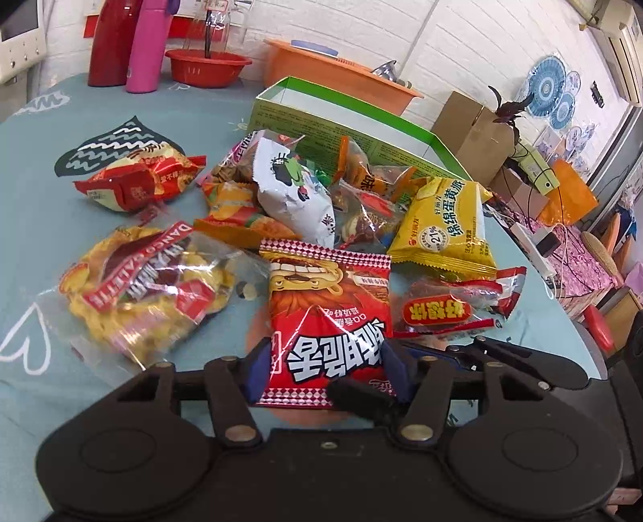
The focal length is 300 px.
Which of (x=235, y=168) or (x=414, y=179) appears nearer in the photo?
(x=235, y=168)

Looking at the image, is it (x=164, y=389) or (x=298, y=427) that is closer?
(x=164, y=389)

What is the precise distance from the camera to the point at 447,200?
0.756 ft

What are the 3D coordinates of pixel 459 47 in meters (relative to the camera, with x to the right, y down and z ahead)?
(0.386, -0.675, 0.632)

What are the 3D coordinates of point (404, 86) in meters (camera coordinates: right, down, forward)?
(0.152, -0.382, 0.504)

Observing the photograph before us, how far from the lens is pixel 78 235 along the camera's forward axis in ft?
0.512

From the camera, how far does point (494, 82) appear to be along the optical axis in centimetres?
75.0

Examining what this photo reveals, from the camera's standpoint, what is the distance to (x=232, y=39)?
0.479 m

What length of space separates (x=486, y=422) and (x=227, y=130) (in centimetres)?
39.1

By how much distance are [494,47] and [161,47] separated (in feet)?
3.064

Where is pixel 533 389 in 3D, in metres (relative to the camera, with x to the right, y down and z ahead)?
(0.060, 0.034, 0.068)

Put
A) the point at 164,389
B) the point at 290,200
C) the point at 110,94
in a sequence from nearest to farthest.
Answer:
the point at 164,389 → the point at 290,200 → the point at 110,94

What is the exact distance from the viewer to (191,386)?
0.279ft

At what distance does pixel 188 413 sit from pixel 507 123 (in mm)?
997

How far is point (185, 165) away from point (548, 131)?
1481mm

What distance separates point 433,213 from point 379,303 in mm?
110

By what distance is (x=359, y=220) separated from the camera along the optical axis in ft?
0.716

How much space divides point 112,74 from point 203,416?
0.591 m

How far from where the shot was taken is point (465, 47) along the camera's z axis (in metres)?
0.636

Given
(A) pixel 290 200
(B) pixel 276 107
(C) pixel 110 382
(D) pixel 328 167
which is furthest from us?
(D) pixel 328 167

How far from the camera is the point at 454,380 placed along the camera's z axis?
0.285ft

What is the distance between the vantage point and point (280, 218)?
0.609 feet
